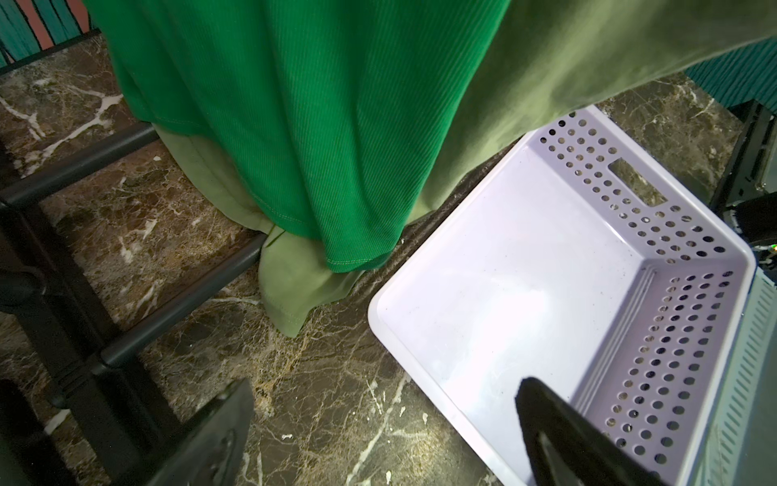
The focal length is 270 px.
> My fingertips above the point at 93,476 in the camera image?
Yes.
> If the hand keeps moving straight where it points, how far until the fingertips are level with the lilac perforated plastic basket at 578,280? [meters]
0.211 meters.
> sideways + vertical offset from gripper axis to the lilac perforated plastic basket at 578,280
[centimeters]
24.1 centimeters to the right; 10.8 centimeters down.
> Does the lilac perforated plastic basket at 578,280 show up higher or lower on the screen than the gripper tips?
Higher.
